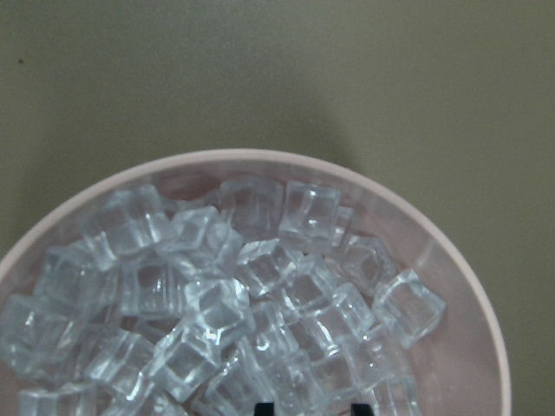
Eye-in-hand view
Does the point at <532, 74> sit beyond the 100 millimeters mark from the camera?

Yep.

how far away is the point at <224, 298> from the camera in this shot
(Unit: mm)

166 millimeters.

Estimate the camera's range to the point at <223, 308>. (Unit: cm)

16.7 centimeters.

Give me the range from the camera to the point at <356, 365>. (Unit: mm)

183 millimeters.

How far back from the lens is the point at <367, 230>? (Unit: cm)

17.3 centimeters.

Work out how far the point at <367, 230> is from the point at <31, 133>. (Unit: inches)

7.2 inches.

